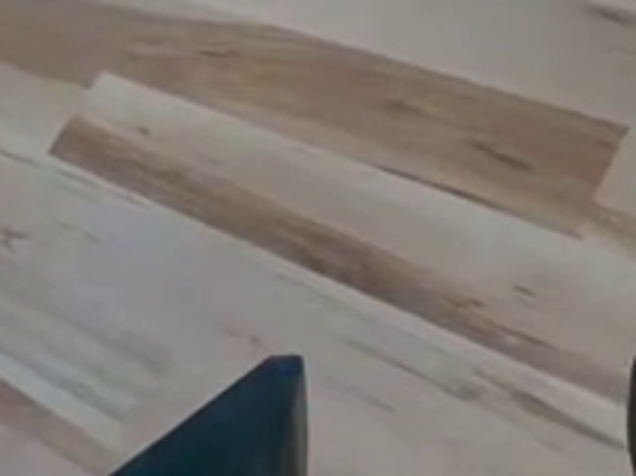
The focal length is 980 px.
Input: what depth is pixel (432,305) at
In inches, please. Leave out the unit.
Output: 12.9
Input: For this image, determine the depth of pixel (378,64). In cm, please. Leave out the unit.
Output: 38.0
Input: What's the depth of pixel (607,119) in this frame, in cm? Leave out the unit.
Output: 32.9
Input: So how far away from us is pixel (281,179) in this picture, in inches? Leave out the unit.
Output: 14.8
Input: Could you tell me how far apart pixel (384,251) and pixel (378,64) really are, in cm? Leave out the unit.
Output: 8.1
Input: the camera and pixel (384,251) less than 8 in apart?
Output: No
